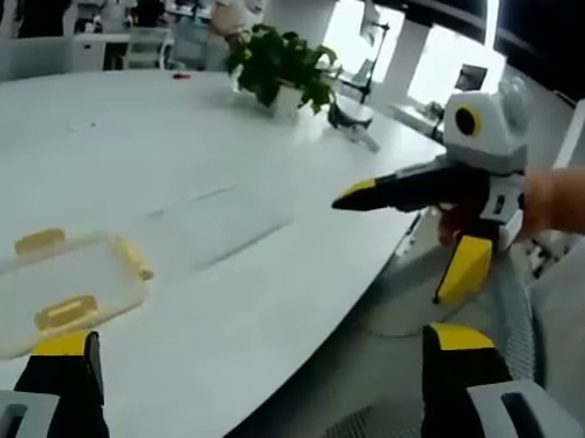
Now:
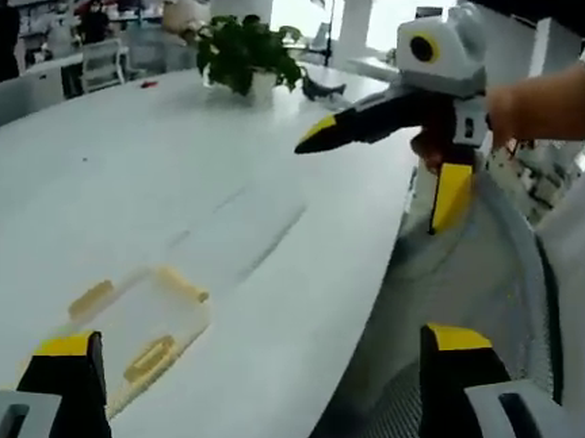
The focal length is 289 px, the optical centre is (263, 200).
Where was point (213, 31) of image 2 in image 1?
[252, 36]
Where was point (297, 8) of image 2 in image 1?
[346, 41]
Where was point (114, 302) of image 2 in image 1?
[62, 254]
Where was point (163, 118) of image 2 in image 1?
[182, 108]
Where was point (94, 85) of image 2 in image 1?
[133, 68]
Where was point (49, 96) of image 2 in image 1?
[87, 65]
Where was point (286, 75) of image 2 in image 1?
[313, 95]
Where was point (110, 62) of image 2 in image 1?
[155, 50]
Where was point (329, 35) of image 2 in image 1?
[371, 74]
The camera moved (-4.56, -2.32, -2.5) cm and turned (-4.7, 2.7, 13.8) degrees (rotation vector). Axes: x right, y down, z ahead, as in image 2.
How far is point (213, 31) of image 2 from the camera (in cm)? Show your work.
Same point in image 1: (252, 36)
Lens distortion: too large to triangulate
Depth ≈ 77.8 cm
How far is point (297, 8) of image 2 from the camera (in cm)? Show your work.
Same point in image 1: (346, 41)
Lens distortion: too large to triangulate
Depth ≈ 472.5 cm
